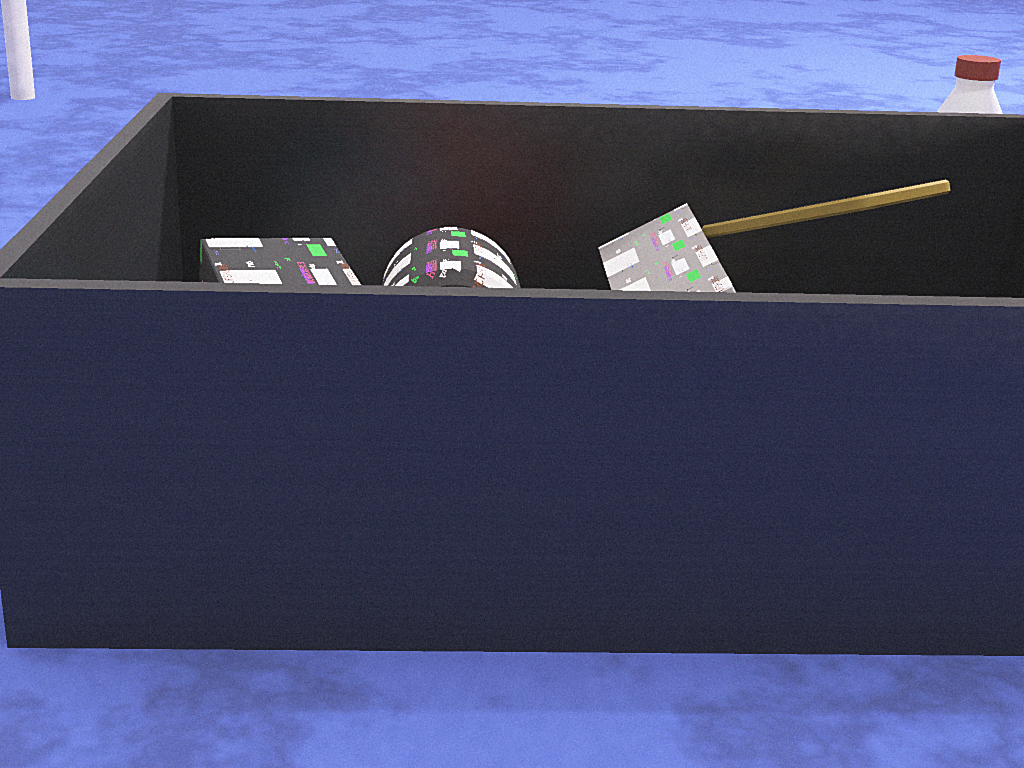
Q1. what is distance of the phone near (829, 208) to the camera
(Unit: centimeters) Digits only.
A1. 79.8

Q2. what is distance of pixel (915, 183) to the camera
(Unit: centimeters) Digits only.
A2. 96.8

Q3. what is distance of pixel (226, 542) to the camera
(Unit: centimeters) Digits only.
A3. 61.8

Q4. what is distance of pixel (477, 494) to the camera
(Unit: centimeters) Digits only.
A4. 61.3

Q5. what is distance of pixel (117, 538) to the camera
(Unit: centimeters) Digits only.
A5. 61.5

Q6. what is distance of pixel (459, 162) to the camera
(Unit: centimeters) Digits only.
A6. 95.2

